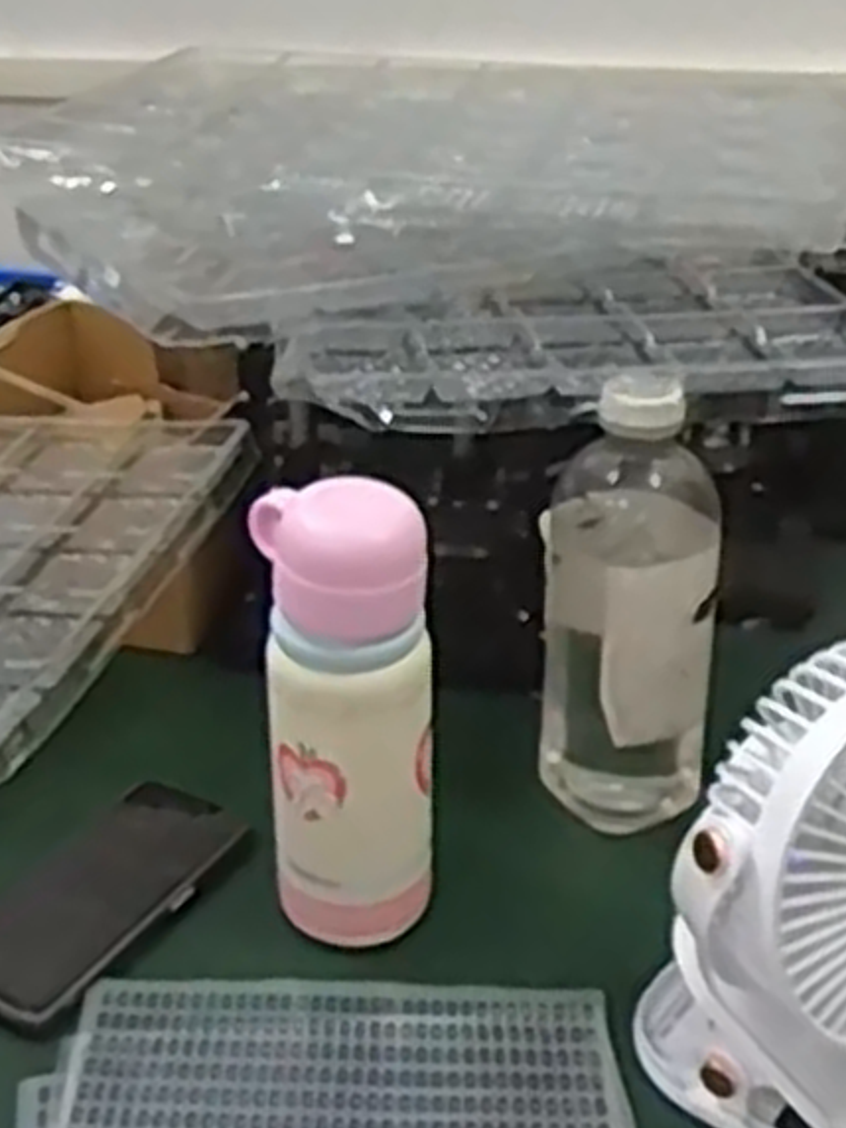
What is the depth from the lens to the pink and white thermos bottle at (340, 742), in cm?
65.0
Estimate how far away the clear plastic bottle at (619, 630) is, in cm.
71.4
